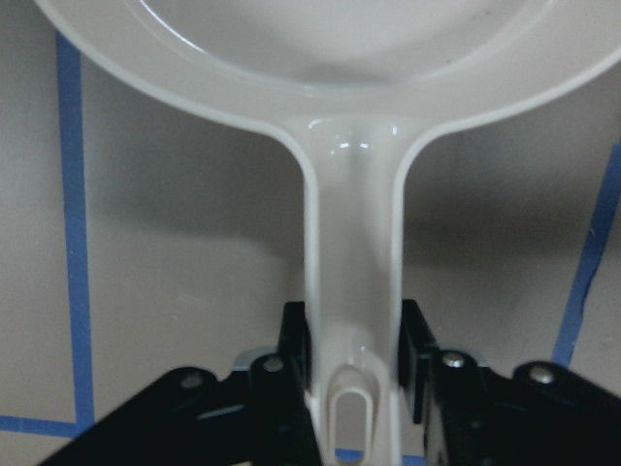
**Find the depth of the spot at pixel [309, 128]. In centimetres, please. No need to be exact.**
15 centimetres.

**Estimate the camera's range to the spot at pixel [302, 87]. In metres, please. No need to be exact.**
0.18 metres.

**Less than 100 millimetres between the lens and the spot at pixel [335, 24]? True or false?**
False.

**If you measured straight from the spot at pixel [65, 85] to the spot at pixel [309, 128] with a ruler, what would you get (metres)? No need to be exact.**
0.12 metres.

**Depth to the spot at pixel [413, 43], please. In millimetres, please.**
174 millimetres.

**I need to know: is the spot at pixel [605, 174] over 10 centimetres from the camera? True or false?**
True.

